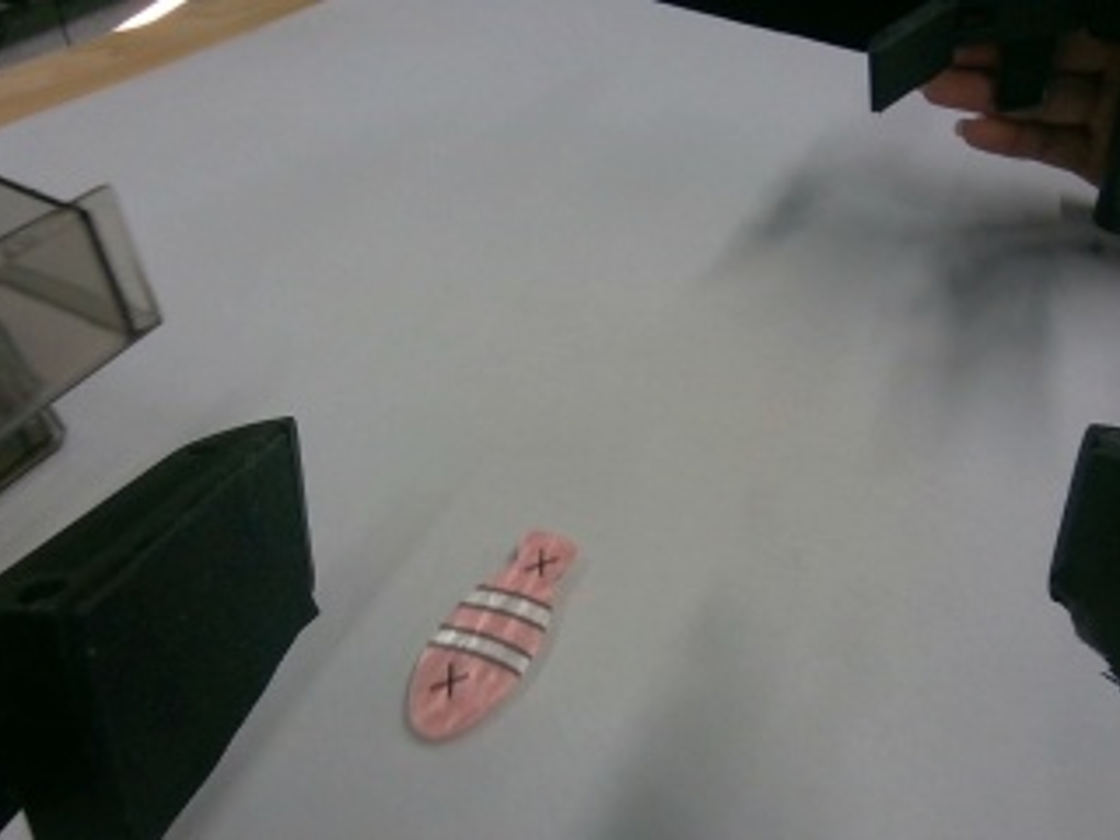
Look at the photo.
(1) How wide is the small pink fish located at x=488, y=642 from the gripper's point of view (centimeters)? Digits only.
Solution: 2.2
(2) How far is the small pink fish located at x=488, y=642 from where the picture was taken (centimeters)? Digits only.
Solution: 18.3
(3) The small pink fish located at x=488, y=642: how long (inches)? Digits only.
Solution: 2.4
